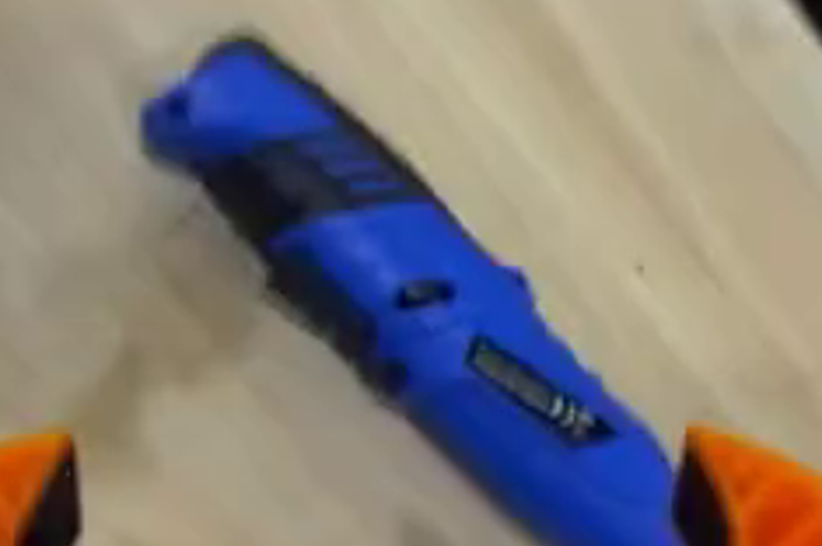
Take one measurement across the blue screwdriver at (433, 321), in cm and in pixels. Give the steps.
Real span ~ 5.0 cm
Opposite edges: (371, 384), (495, 260)
Apparent span = sqrt((495 - 371)**2 + (384 - 260)**2) = 175 px
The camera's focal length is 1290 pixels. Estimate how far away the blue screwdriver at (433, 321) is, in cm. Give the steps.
Depth = focal length * real span / apparent span = 1290 * 5.0 / 175 = 36.9 cm
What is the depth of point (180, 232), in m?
0.374
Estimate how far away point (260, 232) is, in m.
0.357
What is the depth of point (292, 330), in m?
0.384
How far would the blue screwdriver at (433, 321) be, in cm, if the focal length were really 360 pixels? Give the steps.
Depth = focal length * real span / apparent span = 360 * 5.0 / 175 = 10.3 cm
